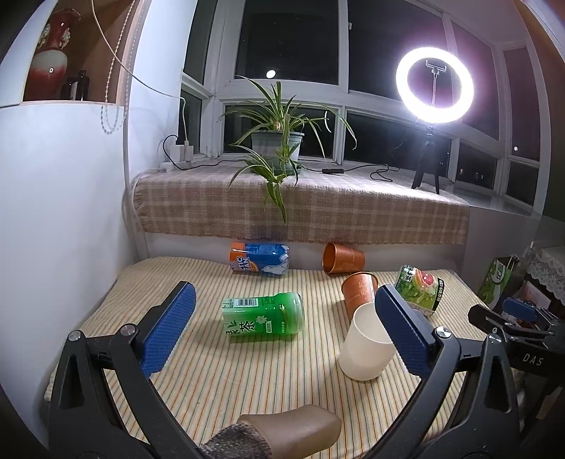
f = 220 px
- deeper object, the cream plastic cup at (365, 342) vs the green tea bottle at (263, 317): the green tea bottle
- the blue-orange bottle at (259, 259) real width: 65mm
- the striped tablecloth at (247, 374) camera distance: 236mm
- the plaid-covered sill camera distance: 469mm
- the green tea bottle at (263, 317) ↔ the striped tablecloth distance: 86mm
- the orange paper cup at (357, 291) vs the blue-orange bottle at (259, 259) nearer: the orange paper cup
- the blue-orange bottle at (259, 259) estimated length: 125mm
